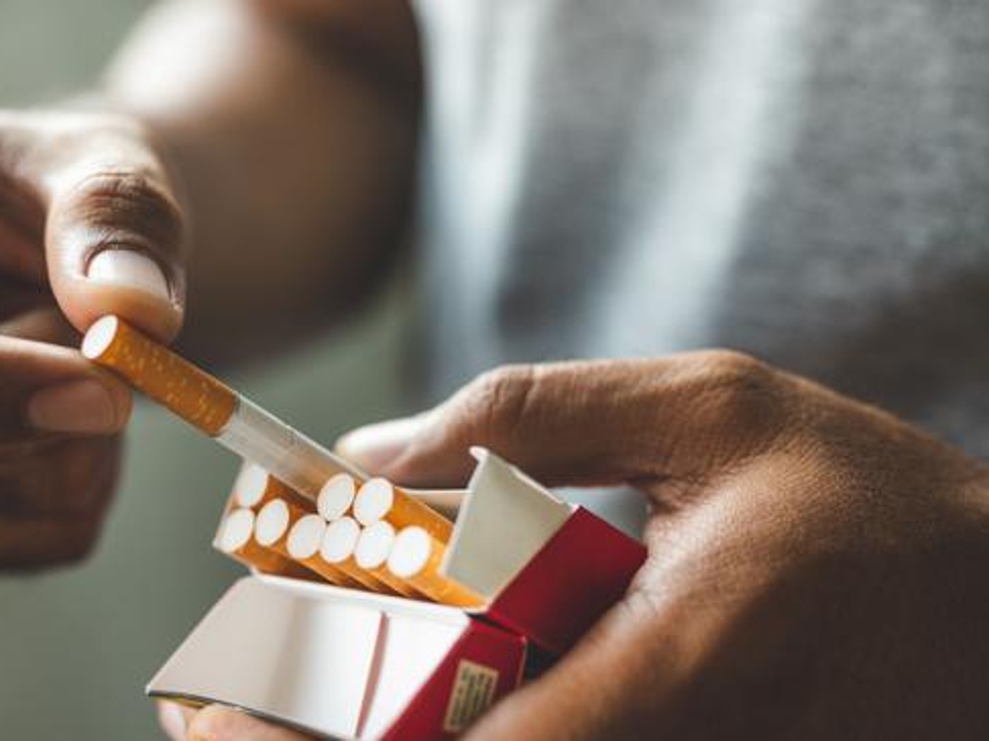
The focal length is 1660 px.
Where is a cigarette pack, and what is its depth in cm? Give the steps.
Pixel: (412, 642)
Endpoints: (151, 695), (640, 544)
Size in pixels = sqrt((640 - 151)^2 + (695 - 544)^2) = 512 px
True size: about 8.3 cm
Depth = focal length * true size / size in pixels = 1660 * 8.3 / 512 = 26.9 cm
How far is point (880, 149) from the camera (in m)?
0.364
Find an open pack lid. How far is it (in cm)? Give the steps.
Pixel: (314, 658)
Endpoints: (163, 666), (517, 646)
Size in pixels = sqrt((517 - 163)^2 + (666 - 646)^2) = 355 px
True size: about 6.1 cm
Depth = focal length * true size / size in pixels = 1660 * 6.1 / 355 = 28.5 cm
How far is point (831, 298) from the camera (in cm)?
37.4
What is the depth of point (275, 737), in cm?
26.9
